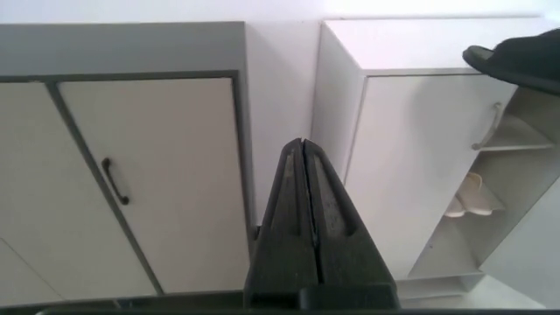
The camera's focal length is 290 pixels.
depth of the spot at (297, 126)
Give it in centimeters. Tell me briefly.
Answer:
The spot at (297, 126) lies at roughly 70.3cm from the camera.
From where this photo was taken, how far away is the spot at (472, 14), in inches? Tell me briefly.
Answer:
The spot at (472, 14) sits 22.3in from the camera.
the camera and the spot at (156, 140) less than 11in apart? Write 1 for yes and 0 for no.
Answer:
0
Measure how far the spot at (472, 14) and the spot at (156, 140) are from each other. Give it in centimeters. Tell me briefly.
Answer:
The actual distance between the spot at (472, 14) and the spot at (156, 140) is close to 64.0cm.
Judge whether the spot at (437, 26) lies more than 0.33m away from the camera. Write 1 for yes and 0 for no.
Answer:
1
